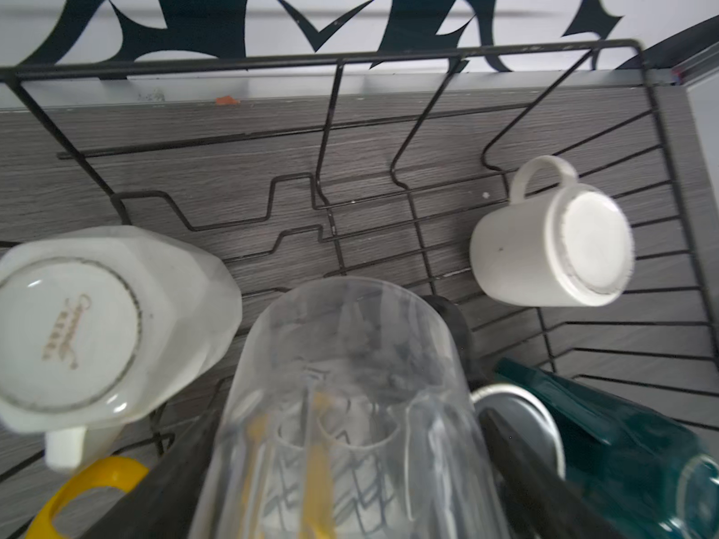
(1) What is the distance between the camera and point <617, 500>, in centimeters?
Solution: 18.9 cm.
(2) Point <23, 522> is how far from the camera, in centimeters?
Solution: 18.8 cm.
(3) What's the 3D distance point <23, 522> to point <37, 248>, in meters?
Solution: 0.214 m.
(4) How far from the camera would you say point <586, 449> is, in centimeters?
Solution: 20.3 cm.
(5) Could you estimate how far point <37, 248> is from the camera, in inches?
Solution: 3.6 in.
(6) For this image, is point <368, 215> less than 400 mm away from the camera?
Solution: Yep.
